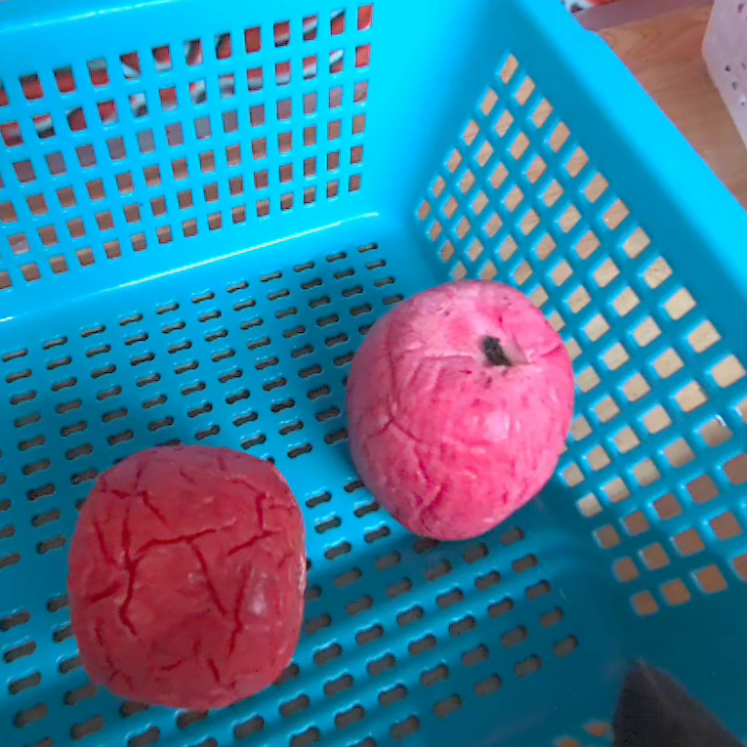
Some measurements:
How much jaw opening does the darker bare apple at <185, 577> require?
About 6.0 centimeters.
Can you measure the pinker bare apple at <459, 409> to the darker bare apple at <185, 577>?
About 8.4 centimeters.
